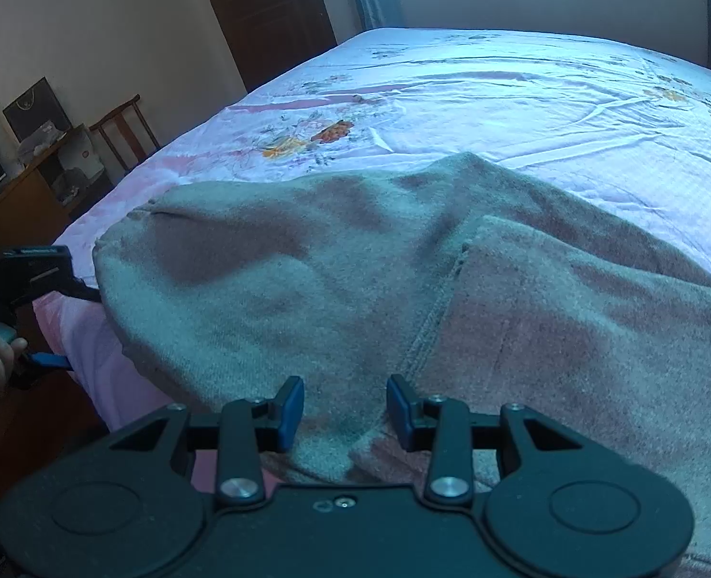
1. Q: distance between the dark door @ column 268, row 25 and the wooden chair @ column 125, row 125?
Around 1046 mm, point to point.
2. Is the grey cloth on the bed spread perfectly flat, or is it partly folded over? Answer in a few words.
Partly folded over
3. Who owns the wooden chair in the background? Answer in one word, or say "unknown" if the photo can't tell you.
Unknown
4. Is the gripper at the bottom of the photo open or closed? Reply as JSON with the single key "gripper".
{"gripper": "open"}
